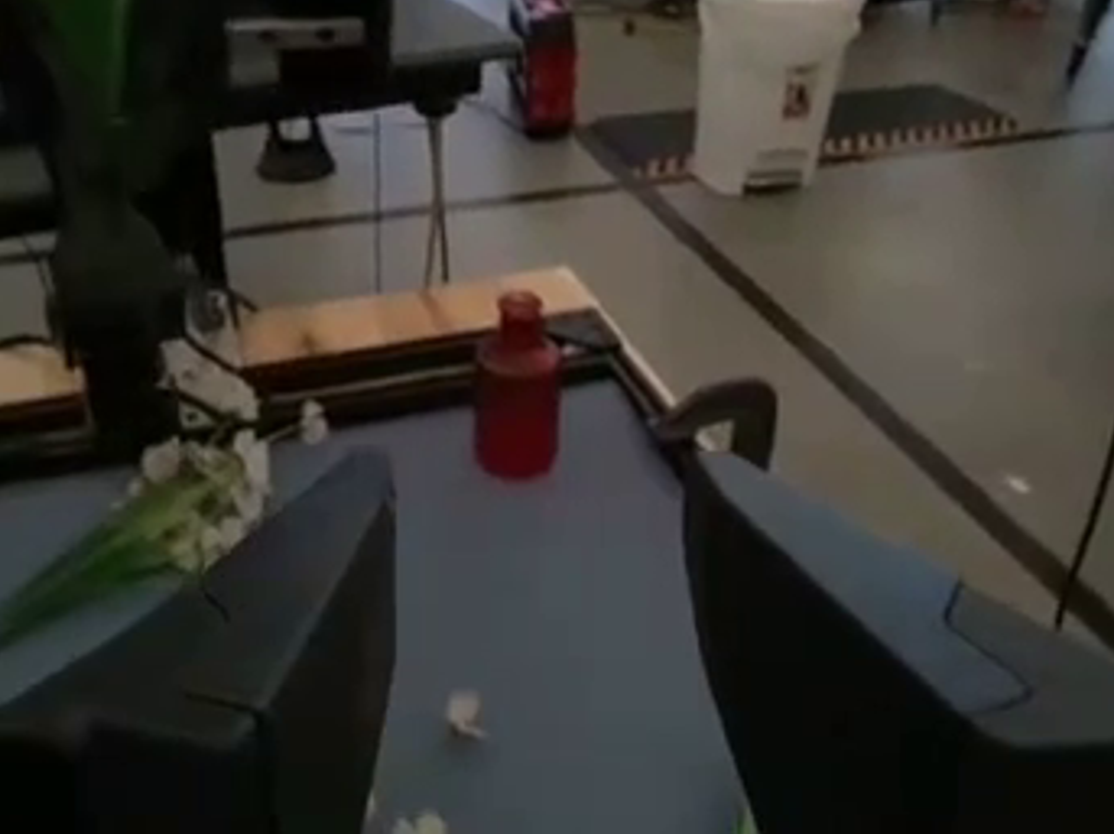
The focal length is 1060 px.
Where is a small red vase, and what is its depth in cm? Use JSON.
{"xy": [518, 387], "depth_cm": 69.8}
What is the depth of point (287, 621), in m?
0.07
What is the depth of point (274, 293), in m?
2.60
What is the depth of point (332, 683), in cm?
8.1
